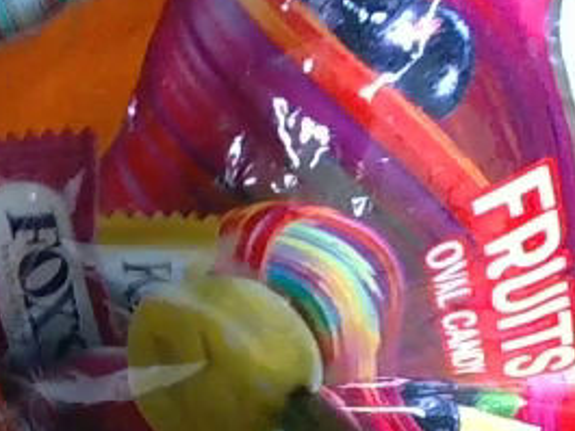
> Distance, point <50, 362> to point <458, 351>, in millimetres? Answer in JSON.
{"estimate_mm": 59}
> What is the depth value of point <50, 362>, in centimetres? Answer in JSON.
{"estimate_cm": 12.0}
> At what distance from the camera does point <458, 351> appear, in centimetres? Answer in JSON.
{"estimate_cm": 12.6}
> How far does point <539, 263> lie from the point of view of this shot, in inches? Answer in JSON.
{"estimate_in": 5.0}
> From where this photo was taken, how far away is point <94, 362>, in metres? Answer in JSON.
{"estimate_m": 0.121}
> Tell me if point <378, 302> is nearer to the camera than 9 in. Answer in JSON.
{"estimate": true}
